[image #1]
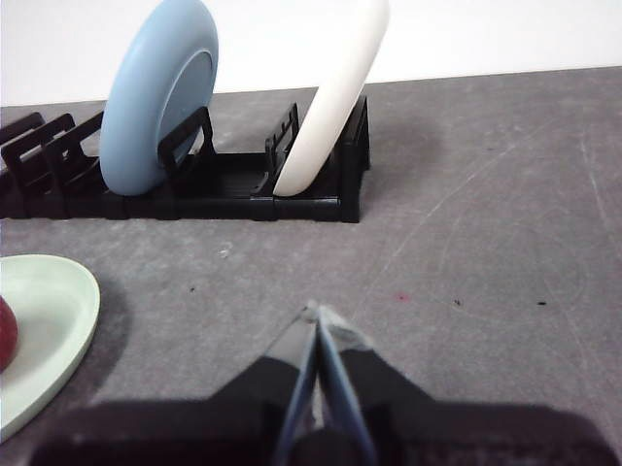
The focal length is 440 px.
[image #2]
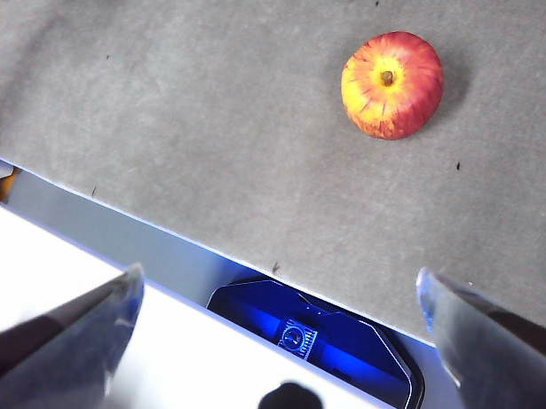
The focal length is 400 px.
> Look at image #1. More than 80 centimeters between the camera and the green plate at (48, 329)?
no
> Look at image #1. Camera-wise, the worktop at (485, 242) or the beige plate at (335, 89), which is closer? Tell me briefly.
The beige plate, it seems.
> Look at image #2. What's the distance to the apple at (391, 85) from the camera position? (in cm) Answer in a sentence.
I'd say 26.8 centimeters.
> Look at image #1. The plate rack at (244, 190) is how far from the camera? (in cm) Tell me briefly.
Close to 45.2 centimeters.
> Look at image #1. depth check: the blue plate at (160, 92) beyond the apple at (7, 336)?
yes
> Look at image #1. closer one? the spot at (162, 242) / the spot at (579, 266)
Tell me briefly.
The spot at (579, 266).
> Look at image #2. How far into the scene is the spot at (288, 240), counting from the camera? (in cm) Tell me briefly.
33.3 centimeters or so.
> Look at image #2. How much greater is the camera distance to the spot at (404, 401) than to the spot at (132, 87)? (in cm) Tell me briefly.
About 40.2 centimeters.
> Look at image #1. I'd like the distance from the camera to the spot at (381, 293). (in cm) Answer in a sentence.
The camera is 31.1 centimeters from the spot at (381, 293).
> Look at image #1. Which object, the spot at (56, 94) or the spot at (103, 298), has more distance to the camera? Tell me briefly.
Probably the spot at (56, 94).
